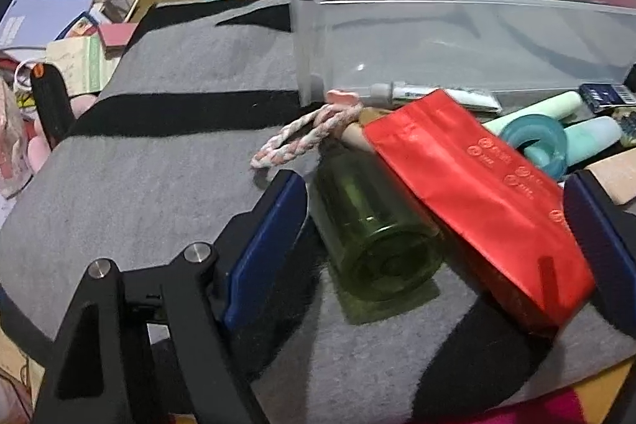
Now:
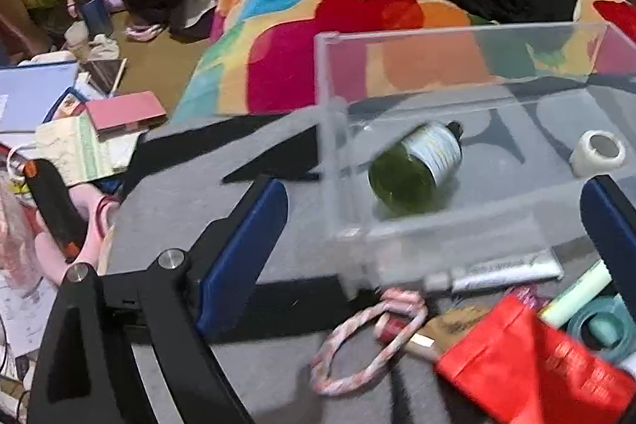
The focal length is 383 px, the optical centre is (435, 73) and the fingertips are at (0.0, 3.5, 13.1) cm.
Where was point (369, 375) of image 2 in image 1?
[303, 145]
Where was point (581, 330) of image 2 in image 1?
[516, 149]
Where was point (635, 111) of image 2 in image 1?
[594, 23]
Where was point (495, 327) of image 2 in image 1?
[420, 111]
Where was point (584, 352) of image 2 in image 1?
[509, 150]
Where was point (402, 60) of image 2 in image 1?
out of view
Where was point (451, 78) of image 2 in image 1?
out of view
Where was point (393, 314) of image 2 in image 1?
[335, 110]
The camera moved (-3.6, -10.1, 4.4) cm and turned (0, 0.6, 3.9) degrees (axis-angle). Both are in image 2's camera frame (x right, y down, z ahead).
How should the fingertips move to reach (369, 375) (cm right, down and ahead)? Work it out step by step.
In image 1: (303, 145)
Lens distortion: too large to triangulate
Estimated depth ≈ 13.9 cm
Right of the camera ≈ -3.1 cm
Down from the camera ≈ 14.5 cm
Offset = (right, down, depth) - fingertips = (-3.1, 14.5, 13.9) - (0.0, 3.5, 13.1) = (-3.1, 11.0, 0.8) cm
Between the fingers? no
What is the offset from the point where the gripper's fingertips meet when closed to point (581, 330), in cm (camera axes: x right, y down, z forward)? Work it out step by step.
In image 1: (516, 149)
Lens distortion: too large to triangulate
Estimated depth ≈ 16.2 cm
Right of the camera ≈ 8.0 cm
Down from the camera ≈ 13.9 cm
Offset = (right, down, depth) - fingertips = (8.0, 13.9, 16.2) - (0.0, 3.5, 13.1) = (8.0, 10.4, 3.1) cm
Between the fingers? no
